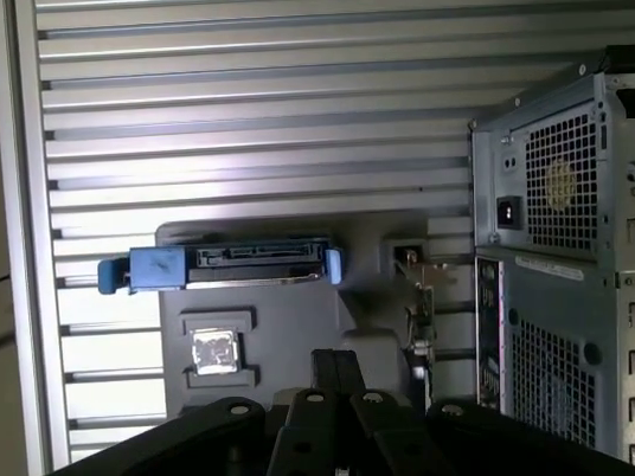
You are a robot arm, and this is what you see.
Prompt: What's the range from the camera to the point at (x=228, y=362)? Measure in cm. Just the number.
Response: 36.2

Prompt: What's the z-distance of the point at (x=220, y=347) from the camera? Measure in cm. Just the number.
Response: 36.1

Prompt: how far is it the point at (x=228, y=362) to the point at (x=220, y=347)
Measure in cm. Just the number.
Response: 1.3

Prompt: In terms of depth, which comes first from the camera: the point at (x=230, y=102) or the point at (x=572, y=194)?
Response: point at (x=572, y=194)

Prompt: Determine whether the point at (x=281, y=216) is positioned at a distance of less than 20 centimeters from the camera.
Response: No.

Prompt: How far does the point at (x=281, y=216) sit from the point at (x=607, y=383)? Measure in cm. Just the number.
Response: 24.2

